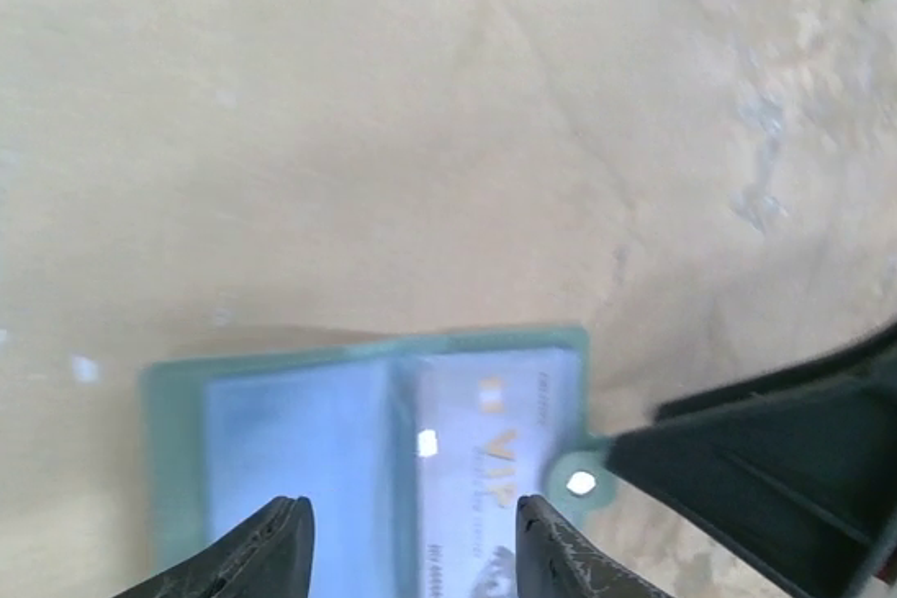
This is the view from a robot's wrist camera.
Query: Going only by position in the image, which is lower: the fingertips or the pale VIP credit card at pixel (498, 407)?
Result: The fingertips
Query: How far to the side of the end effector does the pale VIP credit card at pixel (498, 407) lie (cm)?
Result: 2.5 to the right
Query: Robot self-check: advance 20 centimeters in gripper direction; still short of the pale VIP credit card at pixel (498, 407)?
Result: No
